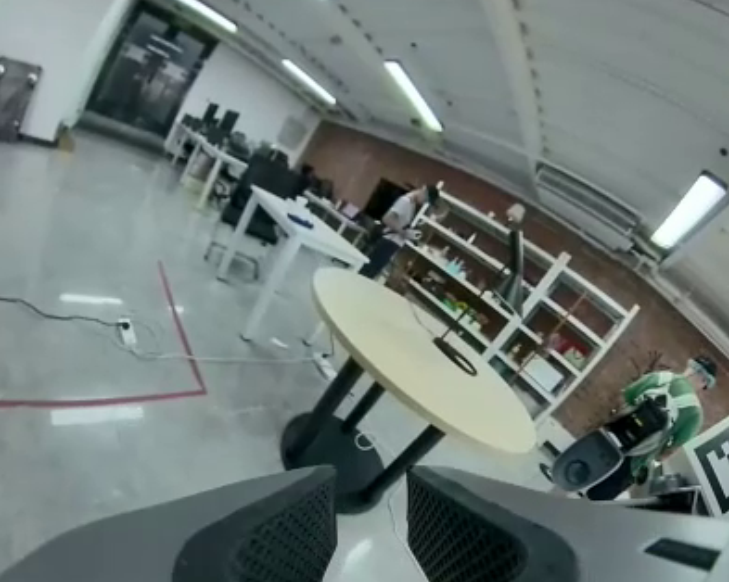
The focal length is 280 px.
In the comparison between point column 255, row 130 and point column 420, row 278, the closer to the camera is point column 420, row 278.
In camera coordinates, point column 551, row 175 has a depth of 2.80 meters.
Between point column 438, row 280 and point column 537, row 139, the greater distance from the camera belongs to point column 438, row 280.
The depth of point column 442, row 86 is 3.06 meters.
The camera depth at point column 223, row 132 is 3.09 meters.
